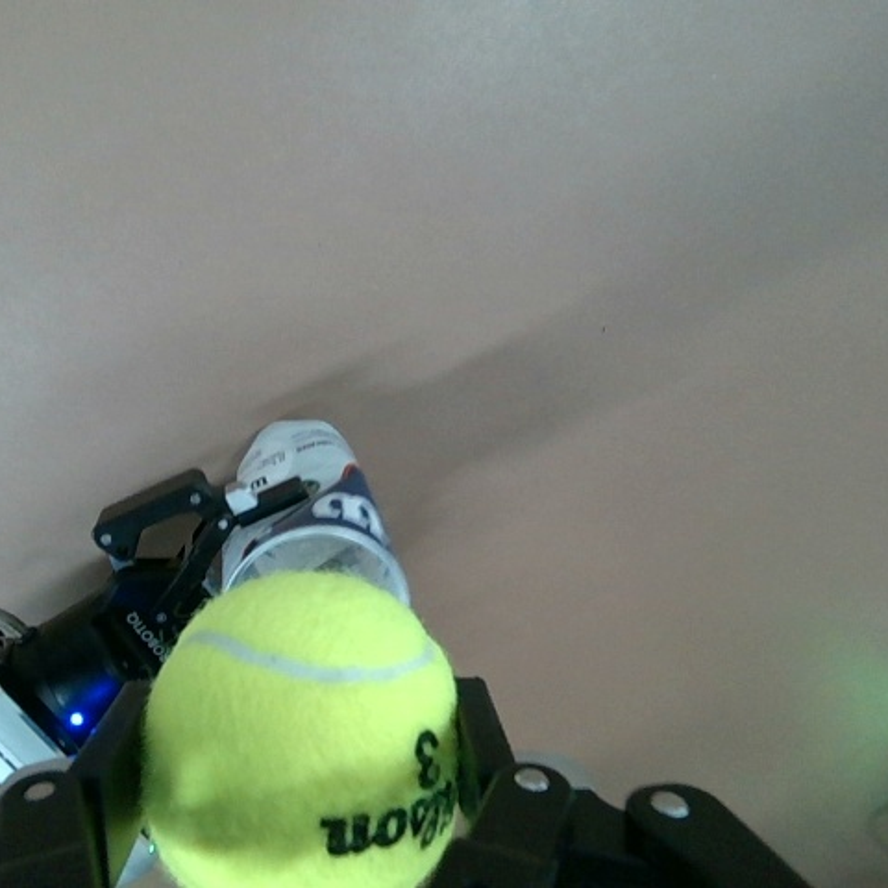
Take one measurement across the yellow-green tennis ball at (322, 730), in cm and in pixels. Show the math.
Actual size ≈ 5.8 cm
Opposite edges: (147, 730), (454, 730)
Size in pixels = 454 − 147 = 307 px
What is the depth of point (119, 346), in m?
0.464
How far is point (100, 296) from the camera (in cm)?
45.3
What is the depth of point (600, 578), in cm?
52.7
